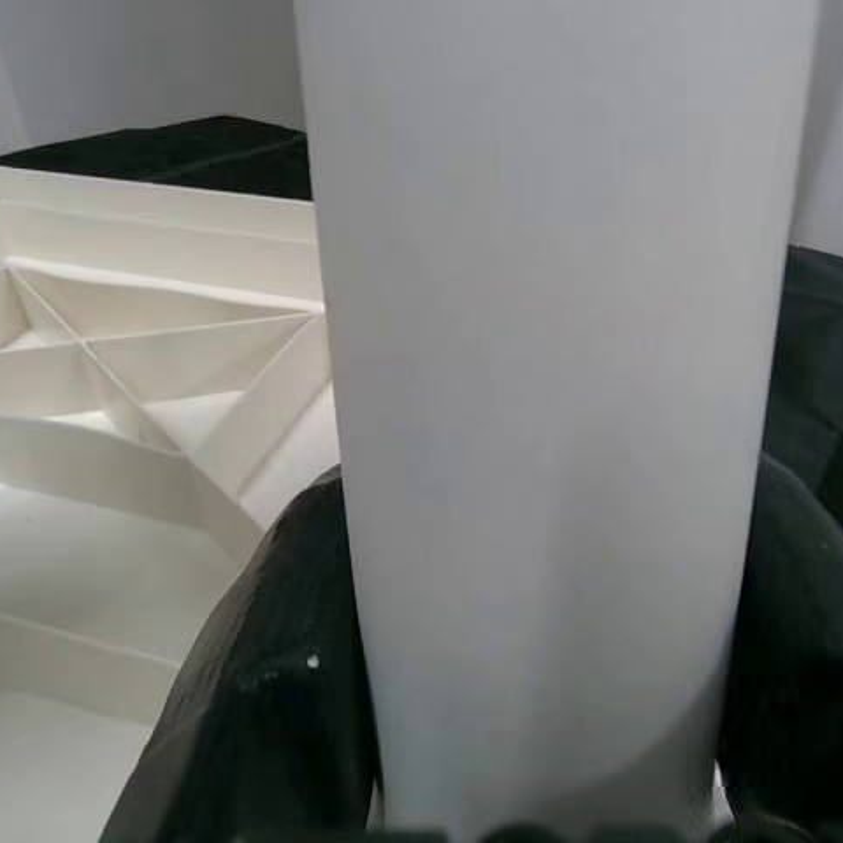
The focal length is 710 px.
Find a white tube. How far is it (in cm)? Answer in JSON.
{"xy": [554, 183], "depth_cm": 5.1}
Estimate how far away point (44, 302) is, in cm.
33.6
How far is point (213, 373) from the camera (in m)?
0.30
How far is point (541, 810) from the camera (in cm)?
6.2
